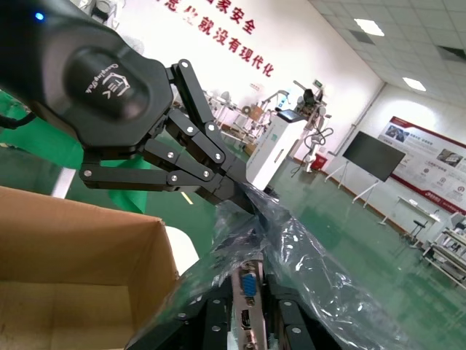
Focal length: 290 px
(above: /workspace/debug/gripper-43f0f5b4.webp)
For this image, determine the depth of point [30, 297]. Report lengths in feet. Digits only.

1.4

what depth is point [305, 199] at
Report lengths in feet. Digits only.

15.9

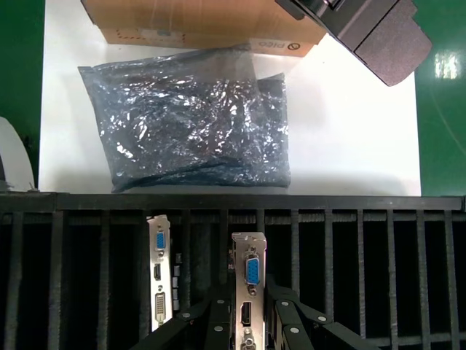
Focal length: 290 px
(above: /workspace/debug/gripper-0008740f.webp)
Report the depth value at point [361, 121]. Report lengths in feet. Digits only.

1.6

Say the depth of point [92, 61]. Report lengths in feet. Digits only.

1.3

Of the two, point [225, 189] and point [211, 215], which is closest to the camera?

point [211, 215]

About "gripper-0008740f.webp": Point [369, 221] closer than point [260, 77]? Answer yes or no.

Yes

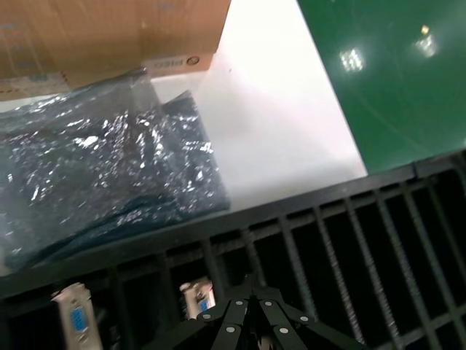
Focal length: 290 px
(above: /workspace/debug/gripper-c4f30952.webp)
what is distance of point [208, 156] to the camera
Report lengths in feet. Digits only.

1.2

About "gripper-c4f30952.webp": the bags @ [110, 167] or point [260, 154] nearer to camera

bags @ [110, 167]

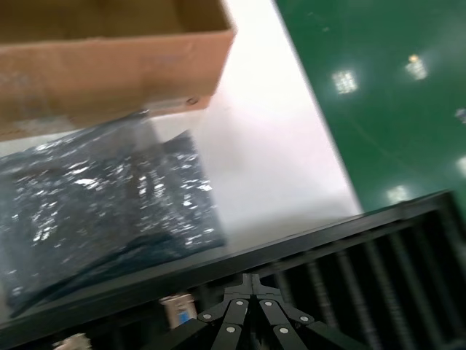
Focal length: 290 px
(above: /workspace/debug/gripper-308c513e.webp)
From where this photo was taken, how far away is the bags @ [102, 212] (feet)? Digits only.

1.1

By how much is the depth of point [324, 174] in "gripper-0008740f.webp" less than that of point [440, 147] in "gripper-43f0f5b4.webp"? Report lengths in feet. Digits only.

19.3

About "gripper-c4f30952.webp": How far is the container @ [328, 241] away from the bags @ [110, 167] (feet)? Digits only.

0.8

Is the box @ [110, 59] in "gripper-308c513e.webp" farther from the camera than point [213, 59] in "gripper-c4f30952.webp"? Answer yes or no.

No

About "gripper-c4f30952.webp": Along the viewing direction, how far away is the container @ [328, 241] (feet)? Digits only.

0.9

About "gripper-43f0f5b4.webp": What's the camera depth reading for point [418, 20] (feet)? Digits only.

16.5

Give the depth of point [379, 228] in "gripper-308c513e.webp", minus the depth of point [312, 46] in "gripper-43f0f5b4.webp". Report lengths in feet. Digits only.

-21.2

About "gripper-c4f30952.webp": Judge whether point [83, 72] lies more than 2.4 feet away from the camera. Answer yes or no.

No

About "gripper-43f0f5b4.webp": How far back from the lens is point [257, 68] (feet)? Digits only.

21.3

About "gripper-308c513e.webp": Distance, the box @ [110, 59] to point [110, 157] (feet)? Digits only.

0.4

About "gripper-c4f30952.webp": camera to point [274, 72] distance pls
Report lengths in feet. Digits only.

1.5

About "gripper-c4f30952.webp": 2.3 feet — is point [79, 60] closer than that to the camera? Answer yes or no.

Yes

